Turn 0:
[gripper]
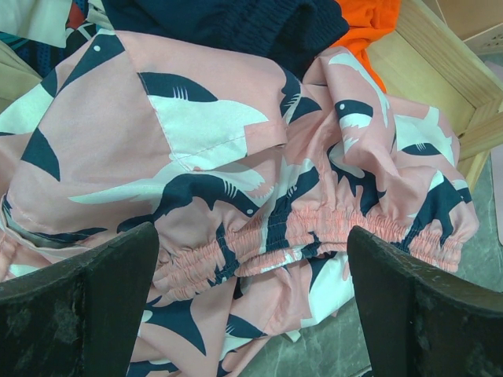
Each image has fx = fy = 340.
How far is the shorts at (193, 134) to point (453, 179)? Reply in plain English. The shorts at (193, 134) and point (453, 179) sit about 9.8 in from each other.
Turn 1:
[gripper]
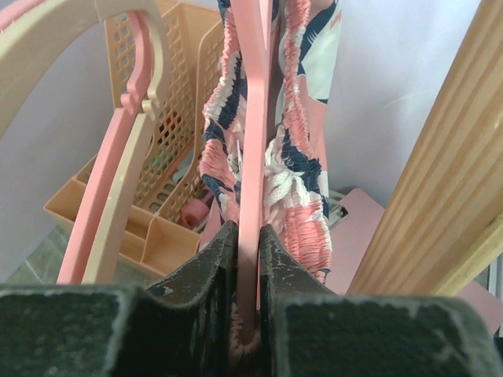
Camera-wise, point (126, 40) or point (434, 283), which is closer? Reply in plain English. Of point (126, 40) and point (434, 283), nearest the camera position is point (434, 283).
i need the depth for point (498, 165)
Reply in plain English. In camera coordinates, point (498, 165) has a depth of 3.6 in.
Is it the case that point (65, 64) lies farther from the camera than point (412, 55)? Yes
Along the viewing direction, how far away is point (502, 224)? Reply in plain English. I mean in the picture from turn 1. From the look of it, point (502, 224) is 3.7 in from the camera.
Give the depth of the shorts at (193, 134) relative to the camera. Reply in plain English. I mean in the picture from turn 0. The range from the camera to the shorts at (193, 134) is 8.2 in.
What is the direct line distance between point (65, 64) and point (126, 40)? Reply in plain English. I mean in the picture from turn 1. The direct distance between point (65, 64) and point (126, 40) works out to 3.9 in.
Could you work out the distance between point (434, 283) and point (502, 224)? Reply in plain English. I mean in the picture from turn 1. The segment joining point (434, 283) and point (502, 224) has a length of 1.7 in.
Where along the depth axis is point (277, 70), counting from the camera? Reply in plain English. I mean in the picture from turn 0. From the look of it, point (277, 70) is 9.4 in from the camera.
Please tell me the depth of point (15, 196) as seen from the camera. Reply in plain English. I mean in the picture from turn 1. Point (15, 196) lies at roughly 20.6 in from the camera.
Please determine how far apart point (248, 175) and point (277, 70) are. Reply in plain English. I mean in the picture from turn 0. Taking depth into account, point (248, 175) and point (277, 70) are 3.1 in apart.
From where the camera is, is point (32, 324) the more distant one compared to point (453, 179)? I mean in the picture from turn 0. No
